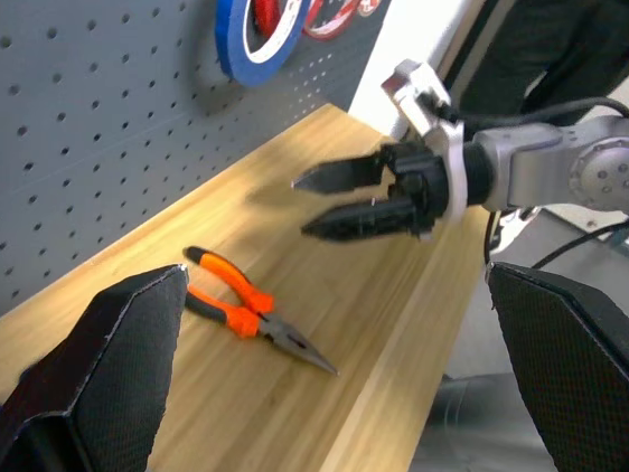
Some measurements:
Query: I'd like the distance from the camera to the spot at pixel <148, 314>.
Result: approximately 80 millimeters
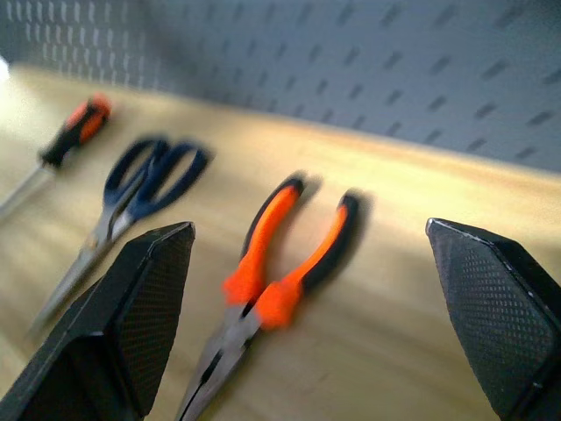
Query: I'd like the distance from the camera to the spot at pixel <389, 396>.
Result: approximately 148 millimeters
